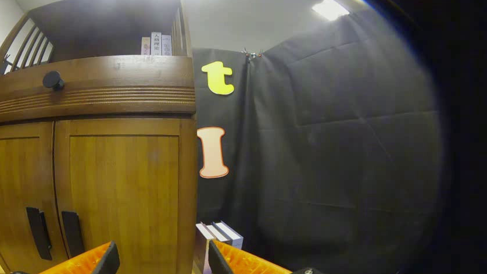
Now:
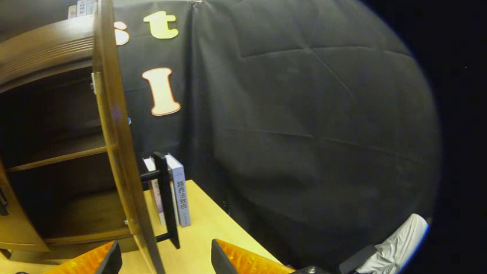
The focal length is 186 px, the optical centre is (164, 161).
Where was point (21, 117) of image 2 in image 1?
hidden
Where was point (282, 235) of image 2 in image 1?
out of view
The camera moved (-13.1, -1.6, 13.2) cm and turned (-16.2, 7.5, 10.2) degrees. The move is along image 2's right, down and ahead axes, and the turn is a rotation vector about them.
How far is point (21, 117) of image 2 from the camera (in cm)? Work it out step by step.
In image 1: hidden, so can't triangulate
Depth by eye: about 55.0 cm
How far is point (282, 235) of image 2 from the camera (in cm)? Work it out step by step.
In image 1: out of view, so can't triangulate
Depth by eye: about 62.9 cm
